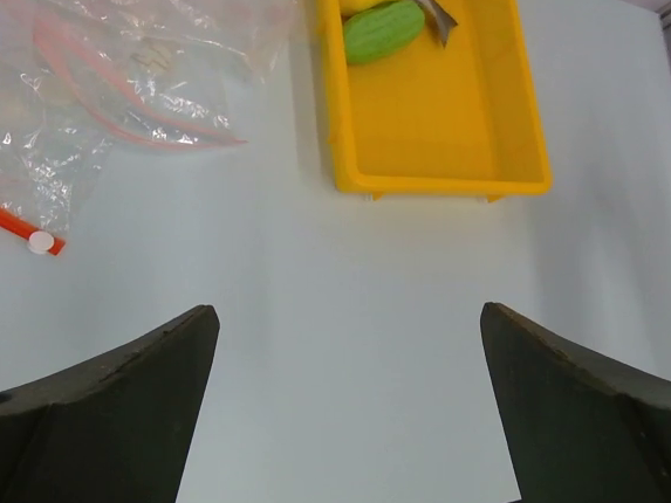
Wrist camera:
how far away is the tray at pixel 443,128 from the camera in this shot Roughly 0.506 m
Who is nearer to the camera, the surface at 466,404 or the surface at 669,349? The surface at 466,404
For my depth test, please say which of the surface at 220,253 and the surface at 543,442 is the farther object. The surface at 220,253
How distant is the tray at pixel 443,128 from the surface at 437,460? Roughly 0.349 m
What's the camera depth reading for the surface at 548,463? Roughly 0.097 m
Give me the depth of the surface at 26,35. Roughly 0.357 m
